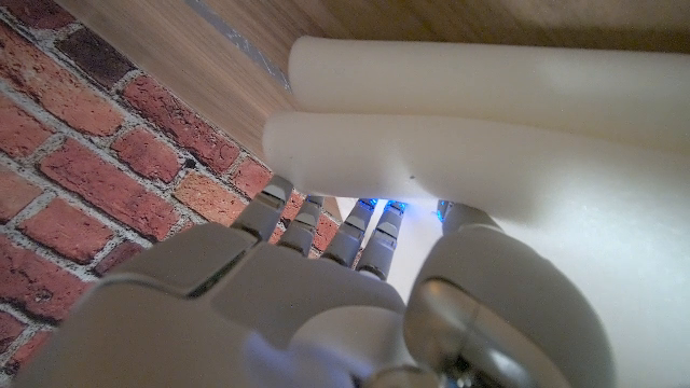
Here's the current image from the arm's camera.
The distance from the camera to pixel <195, 24> is 16.9 cm.
Depth-wise, of pixel <245, 51> and pixel <100, 160>, the nearer is pixel <245, 51>.
The image puts pixel <179, 30> at a depth of 18.5 cm.
The depth of pixel <633, 88> is 6.9 cm.
The estimated depth of pixel <561, 123> from the camera is 7.9 cm.
Looking through the camera, pixel <439, 33> is about 9.5 cm away.
Measured point to point, pixel <179, 30> and pixel <245, 51> are 7.0 cm apart.
